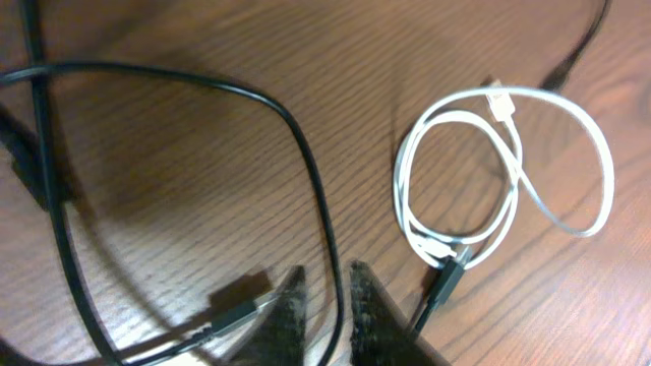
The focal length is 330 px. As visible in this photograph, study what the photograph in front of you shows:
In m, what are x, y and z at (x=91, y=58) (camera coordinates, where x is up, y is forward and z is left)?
(0.051, 0.136, 0.096)

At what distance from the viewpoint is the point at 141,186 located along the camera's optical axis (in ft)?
0.47

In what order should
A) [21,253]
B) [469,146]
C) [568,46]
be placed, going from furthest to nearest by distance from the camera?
[568,46]
[469,146]
[21,253]

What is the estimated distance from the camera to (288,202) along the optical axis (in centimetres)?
17.3

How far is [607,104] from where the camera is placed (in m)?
0.30

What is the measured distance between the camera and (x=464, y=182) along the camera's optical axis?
0.22 meters

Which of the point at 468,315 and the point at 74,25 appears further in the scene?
the point at 468,315

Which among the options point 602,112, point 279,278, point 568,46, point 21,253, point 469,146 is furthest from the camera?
point 602,112

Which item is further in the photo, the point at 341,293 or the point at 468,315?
the point at 468,315

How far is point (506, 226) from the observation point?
0.24 m

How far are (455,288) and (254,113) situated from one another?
17.2 cm

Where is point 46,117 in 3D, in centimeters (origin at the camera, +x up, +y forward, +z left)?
(2.5, 12.9, 10.9)

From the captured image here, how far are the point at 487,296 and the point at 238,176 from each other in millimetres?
195

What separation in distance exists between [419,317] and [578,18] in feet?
0.92

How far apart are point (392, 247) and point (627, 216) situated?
276 mm

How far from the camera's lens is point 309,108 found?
17.7cm

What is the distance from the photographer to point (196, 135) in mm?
154

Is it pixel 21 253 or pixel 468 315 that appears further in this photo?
pixel 468 315

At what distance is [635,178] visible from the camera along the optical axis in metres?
0.32

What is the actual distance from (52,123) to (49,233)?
0.04m

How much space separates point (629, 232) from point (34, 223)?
1.481 ft

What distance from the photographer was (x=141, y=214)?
0.14m

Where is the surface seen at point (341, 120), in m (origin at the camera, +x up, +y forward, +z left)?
(0.034, 0.185, -0.010)
